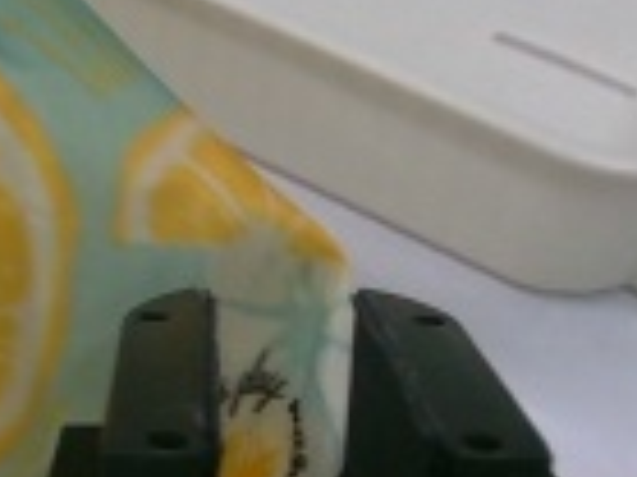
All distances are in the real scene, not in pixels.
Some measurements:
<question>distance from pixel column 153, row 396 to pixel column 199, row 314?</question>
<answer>A straight line from pixel column 153, row 396 to pixel column 199, row 314 would be 0.020 m long.</answer>
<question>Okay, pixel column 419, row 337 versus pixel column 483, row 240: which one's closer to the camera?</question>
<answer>Depth-wise, of pixel column 419, row 337 and pixel column 483, row 240, the nearer is pixel column 419, row 337.</answer>
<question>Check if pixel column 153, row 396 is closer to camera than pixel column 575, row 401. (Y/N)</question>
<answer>Y</answer>
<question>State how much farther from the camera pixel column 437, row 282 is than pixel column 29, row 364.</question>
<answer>Pixel column 437, row 282 is farther from the camera than pixel column 29, row 364 by 0.088 m.</answer>
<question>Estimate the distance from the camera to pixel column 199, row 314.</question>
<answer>From the lens, pixel column 199, row 314 is about 0.102 m away.</answer>
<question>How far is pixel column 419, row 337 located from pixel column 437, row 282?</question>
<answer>Measured in 3D, the distance from pixel column 419, row 337 to pixel column 437, row 282 is 0.102 m.</answer>
